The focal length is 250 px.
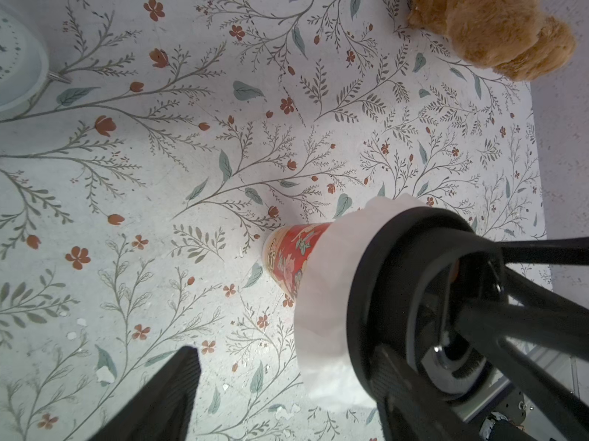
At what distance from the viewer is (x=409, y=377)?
7.6cm

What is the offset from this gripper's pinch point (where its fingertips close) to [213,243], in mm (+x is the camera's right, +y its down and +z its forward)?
(-78, -29, 144)

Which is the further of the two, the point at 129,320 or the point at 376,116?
the point at 376,116

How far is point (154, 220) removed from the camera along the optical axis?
0.220 metres

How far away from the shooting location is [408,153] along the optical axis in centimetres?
32.4

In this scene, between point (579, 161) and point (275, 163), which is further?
point (579, 161)

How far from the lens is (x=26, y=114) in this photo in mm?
185

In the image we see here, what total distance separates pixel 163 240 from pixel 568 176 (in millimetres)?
671

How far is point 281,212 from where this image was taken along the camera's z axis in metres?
0.263

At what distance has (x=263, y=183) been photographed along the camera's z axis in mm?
255

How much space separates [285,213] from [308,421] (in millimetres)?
227

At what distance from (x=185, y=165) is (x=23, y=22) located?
0.396 feet

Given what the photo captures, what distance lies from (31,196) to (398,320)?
267mm

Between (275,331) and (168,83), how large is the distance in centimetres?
25.1

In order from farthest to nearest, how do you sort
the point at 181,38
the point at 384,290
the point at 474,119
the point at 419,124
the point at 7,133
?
the point at 474,119 → the point at 419,124 → the point at 181,38 → the point at 7,133 → the point at 384,290

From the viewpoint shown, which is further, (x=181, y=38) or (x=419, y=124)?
(x=419, y=124)

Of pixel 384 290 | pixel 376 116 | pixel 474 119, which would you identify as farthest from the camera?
pixel 474 119

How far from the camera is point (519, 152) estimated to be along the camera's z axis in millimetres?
420

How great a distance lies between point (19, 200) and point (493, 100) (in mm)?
579

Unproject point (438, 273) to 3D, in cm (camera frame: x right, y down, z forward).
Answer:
(5.4, 1.9, 9.4)

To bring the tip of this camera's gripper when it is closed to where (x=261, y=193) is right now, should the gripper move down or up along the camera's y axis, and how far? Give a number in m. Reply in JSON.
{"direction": "up", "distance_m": 0.076}

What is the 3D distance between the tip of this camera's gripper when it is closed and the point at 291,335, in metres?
0.192

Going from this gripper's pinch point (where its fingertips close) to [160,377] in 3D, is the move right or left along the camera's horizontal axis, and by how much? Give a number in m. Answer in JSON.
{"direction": "left", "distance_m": 0.039}

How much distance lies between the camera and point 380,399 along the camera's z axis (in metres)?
0.092

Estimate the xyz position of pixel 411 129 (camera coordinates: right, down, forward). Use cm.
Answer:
(15.2, -11.2, 32.5)

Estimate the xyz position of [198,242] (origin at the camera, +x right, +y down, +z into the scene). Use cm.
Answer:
(-9.2, 1.9, 23.4)

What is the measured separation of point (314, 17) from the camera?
0.886 ft
